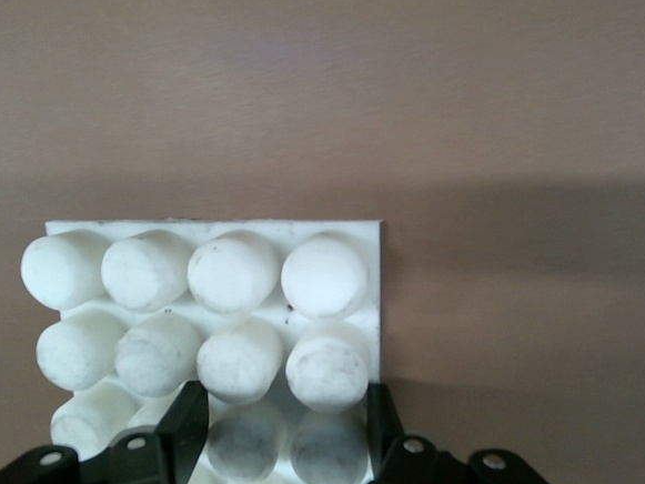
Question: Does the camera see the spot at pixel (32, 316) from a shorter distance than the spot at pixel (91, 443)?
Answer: no

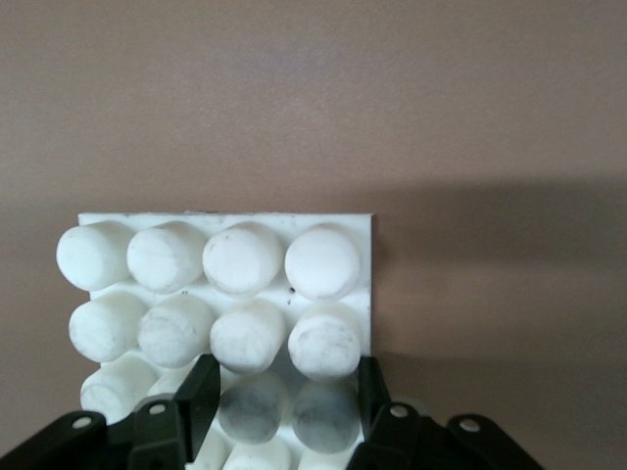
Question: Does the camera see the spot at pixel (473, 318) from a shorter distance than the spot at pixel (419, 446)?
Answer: no

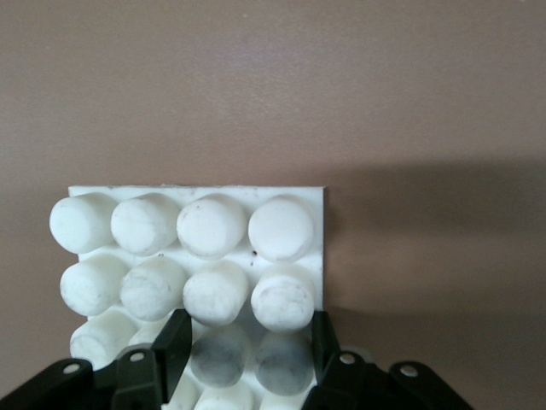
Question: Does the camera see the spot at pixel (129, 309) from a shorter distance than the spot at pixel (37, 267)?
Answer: yes

